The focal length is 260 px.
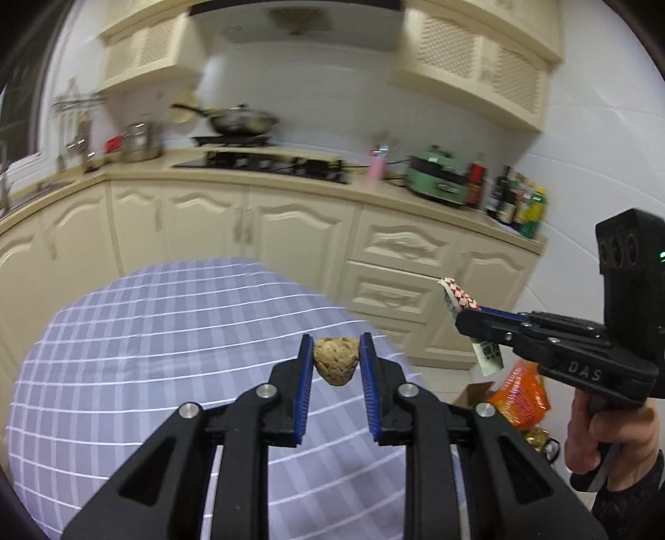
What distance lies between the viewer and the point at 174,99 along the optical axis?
1064 mm

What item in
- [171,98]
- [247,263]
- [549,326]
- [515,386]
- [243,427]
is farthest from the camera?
[171,98]

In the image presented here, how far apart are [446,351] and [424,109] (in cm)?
126.7

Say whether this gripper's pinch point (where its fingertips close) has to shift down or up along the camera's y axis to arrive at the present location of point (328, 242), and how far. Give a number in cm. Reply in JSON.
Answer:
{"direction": "up", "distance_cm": 16.3}

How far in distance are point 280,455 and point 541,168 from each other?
1374mm

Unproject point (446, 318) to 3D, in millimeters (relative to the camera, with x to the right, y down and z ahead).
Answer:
(494, 181, 1047)

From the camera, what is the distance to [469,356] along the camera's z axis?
3.831ft

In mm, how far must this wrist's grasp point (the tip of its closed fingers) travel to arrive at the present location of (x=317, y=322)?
225

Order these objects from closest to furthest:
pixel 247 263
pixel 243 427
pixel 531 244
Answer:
1. pixel 243 427
2. pixel 247 263
3. pixel 531 244

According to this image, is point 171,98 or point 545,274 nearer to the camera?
point 545,274

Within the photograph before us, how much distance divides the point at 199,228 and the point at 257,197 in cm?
29.2

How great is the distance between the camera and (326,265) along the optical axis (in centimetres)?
95.9

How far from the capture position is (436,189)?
89.2 centimetres

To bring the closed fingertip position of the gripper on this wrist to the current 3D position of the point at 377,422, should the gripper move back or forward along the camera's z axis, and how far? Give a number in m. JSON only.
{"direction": "back", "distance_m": 0.062}

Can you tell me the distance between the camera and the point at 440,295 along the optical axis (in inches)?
38.89

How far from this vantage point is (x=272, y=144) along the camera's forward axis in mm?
1241

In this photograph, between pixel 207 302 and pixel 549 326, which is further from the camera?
pixel 207 302

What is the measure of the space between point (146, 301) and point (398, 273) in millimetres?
832

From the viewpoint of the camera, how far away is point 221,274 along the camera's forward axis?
411 mm

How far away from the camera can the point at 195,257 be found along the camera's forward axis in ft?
3.224

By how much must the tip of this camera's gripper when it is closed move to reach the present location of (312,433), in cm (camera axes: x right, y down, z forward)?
(-2.1, 11.3, 8.1)

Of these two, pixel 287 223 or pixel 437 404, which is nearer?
pixel 437 404

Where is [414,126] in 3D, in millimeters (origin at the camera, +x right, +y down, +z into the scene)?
(421, -805, 1134)

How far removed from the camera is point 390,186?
40.97 inches

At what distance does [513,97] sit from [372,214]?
3.020 feet

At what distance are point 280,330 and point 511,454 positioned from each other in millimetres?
307

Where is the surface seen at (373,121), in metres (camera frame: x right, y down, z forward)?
(0.202, -0.821, 1.150)
